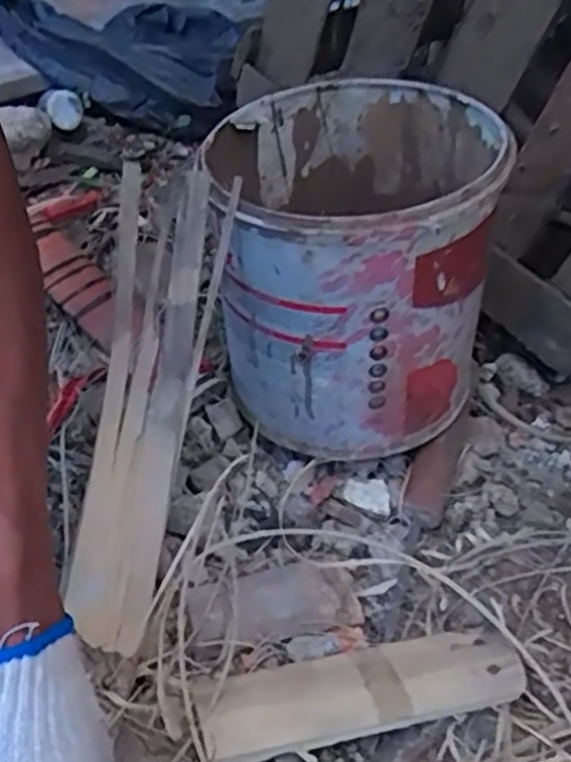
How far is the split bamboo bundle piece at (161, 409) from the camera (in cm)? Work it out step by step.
Edges: (195, 167), (97, 648)
Real span ≈ 28.4 cm
Span in pixels = √((195 − 97)² + (648 − 167)²) = 491 px
Focal length ≈ 750 px
Distance = focal length × real span ÷ span in pixels = 750 × 28.4 ÷ 491 = 43.4 cm
